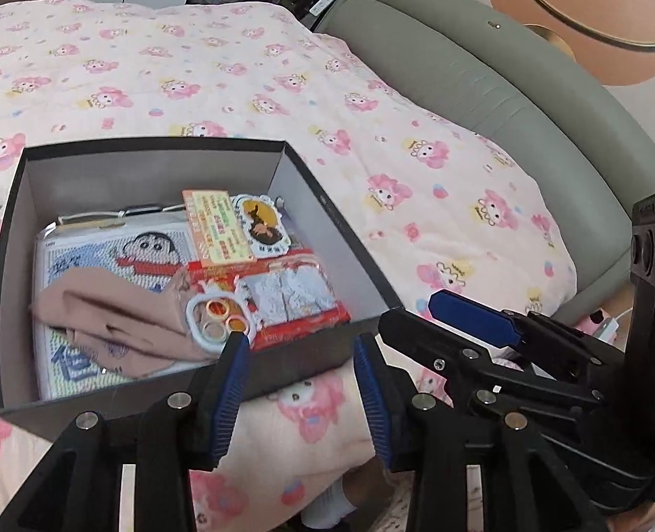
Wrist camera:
<question>Where along the depth axis is the spot at pixel (308, 346), counting from the camera?
1) 34cm
2) 22cm
3) 51cm</question>
<answer>2) 22cm</answer>
<question>how far away is the spot at pixel (308, 346) from the spot at pixel (144, 248)
1) 17cm
2) 10cm
3) 29cm</question>
<answer>1) 17cm</answer>
<question>Do you think the spot at pixel (59, 303) or the spot at pixel (103, 90) is closer to the camera?
1) the spot at pixel (103, 90)
2) the spot at pixel (59, 303)</question>
<answer>2) the spot at pixel (59, 303)</answer>
<question>The spot at pixel (184, 255) to the spot at pixel (400, 375), how far?
1) 95cm
2) 48cm
3) 12cm
4) 24cm</question>
<answer>4) 24cm</answer>
<question>How far from the camera would you say the spot at pixel (342, 414) is?
1) 28cm
2) 15cm
3) 8cm</question>
<answer>1) 28cm</answer>
<question>Tell me the distance from the viewpoint to the spot at pixel (184, 255).
1) 54cm
2) 27cm</question>
<answer>2) 27cm</answer>
<question>Can you tell how far the spot at pixel (400, 375) is from the camera?
1) 5cm
2) 9cm</question>
<answer>2) 9cm</answer>
